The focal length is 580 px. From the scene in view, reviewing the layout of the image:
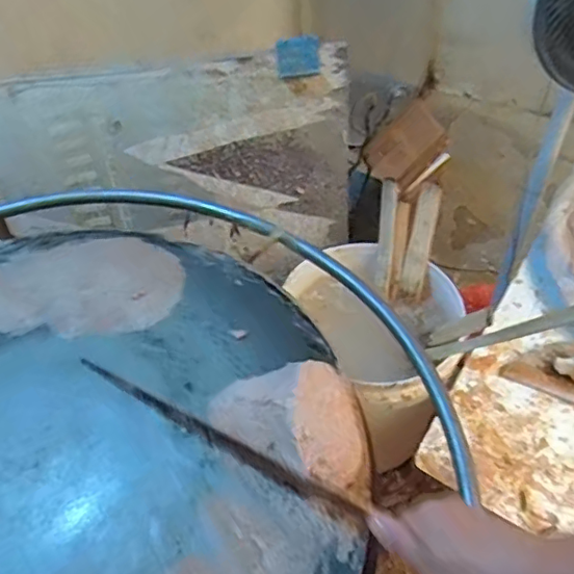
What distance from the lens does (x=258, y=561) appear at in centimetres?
48.0

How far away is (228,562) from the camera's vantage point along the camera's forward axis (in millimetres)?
479

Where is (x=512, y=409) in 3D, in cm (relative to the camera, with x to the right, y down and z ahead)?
(30.3, 16.5, 78.3)

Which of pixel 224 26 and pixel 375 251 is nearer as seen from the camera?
pixel 375 251

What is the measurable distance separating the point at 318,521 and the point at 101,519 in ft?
0.621

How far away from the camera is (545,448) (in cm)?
74.1

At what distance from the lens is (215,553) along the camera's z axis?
1.588 feet

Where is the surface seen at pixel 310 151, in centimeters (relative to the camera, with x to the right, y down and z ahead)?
(4.1, -23.8, 101.9)

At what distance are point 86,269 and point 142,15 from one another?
0.711m

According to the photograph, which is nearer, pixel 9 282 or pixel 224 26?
pixel 9 282

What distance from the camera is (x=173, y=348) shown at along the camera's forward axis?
62.7 cm

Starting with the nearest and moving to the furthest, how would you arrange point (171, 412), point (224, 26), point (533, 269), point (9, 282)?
1. point (171, 412)
2. point (9, 282)
3. point (533, 269)
4. point (224, 26)

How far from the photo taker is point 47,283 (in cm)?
69.9

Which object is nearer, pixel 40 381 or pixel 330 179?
pixel 40 381

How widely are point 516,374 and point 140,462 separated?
0.538 metres

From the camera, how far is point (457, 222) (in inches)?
79.66

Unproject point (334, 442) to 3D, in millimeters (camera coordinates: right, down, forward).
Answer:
(41, 135, 506)

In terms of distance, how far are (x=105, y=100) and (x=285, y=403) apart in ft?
2.035

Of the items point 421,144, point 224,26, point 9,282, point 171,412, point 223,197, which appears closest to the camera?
point 171,412

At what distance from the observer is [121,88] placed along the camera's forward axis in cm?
89.4

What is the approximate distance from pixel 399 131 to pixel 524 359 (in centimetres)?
81.3

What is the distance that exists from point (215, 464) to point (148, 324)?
188 mm

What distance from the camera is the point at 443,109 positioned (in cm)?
246.1
